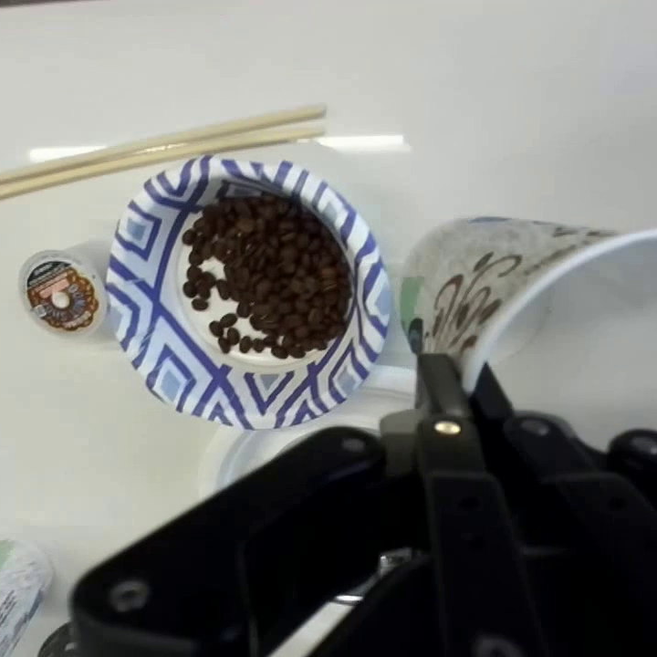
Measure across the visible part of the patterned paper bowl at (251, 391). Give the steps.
True size ≈ 14.3 cm
Edge pixels: (239, 427), (259, 164)
Apparent size = √((259 - 239)² + (427 - 164)²) = 264 px
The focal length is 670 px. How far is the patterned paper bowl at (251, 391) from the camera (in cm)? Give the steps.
Depth = focal length × true size / apparent size = 670 × 14.3 / 264 = 36.3 cm
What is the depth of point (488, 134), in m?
0.331
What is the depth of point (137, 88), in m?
0.351
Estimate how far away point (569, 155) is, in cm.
32.8
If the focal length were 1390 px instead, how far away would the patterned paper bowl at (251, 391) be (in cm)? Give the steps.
Depth = focal length × true size / apparent size = 1390 × 14.3 / 264 = 75.3 cm
